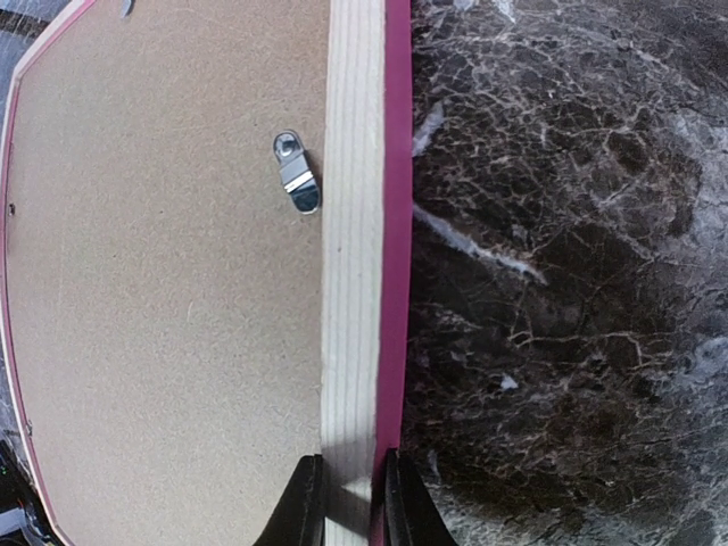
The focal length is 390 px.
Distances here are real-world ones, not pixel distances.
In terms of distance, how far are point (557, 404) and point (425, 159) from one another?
6.9 cm

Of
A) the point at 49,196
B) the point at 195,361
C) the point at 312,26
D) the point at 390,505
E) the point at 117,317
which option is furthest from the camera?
the point at 49,196

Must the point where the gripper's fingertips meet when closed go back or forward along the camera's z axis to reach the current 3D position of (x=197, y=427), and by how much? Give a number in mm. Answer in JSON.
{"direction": "forward", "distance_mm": 40}

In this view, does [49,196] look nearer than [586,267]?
No

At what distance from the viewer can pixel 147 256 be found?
14.0 cm

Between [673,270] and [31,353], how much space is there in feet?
1.191

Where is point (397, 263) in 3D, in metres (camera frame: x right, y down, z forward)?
(0.010, -0.002, 0.087)

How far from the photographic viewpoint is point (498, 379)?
3.48 inches

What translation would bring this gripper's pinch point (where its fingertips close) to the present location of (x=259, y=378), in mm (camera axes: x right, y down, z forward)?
(-30, -19, 23)

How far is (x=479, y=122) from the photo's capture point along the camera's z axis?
0.284 feet

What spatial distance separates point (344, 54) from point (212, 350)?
0.330ft

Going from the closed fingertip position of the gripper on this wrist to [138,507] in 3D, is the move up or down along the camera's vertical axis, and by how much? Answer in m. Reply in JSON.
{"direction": "down", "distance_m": 0.080}

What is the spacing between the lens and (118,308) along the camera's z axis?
15.4cm

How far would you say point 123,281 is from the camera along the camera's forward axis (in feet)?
0.494

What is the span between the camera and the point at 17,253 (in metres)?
0.227

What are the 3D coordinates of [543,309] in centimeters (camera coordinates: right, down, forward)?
(4.4, 0.8, 8.3)

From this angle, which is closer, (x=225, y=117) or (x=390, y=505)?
(x=390, y=505)

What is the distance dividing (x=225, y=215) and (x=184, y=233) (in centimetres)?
2.2

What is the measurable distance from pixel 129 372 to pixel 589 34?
208 millimetres

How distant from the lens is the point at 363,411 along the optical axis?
8.3cm

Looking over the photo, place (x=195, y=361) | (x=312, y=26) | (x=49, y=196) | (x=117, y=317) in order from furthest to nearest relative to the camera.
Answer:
(x=49, y=196) > (x=117, y=317) > (x=195, y=361) > (x=312, y=26)

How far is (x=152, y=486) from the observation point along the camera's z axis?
0.514ft

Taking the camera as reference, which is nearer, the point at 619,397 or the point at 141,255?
the point at 619,397

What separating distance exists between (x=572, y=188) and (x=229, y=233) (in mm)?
98

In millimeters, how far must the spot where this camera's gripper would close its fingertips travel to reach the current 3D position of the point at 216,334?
64

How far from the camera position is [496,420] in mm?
89

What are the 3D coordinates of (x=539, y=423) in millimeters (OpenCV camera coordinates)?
(46, 37, 84)
